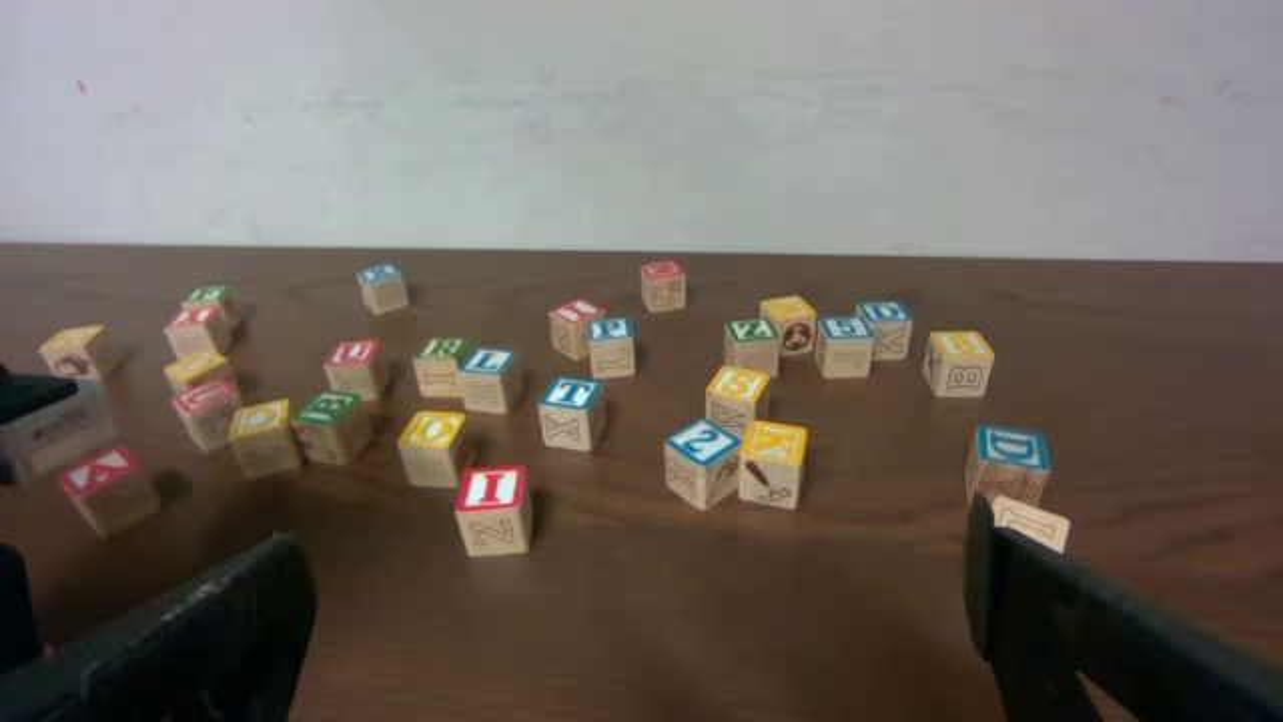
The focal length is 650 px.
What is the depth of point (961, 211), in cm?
55.7
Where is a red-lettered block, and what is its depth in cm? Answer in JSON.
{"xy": [109, 488], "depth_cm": 32.9}
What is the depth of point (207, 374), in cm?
41.6
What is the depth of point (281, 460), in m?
0.370
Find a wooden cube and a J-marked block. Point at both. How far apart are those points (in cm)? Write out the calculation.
Wooden cube: pixel (492, 510), depth ≈ 29.6 cm
J-marked block: pixel (702, 450), depth ≈ 32.3 cm
Gap in the image plane ≈ 10.1 cm
Depth gap = 32.3 - 29.6 = 2.7 cm
Straight-line distance = sqrt(gap in the image plane^2 + depth gap^2) = sqrt(10.1^2 + 2.7^2) = 10.5 cm
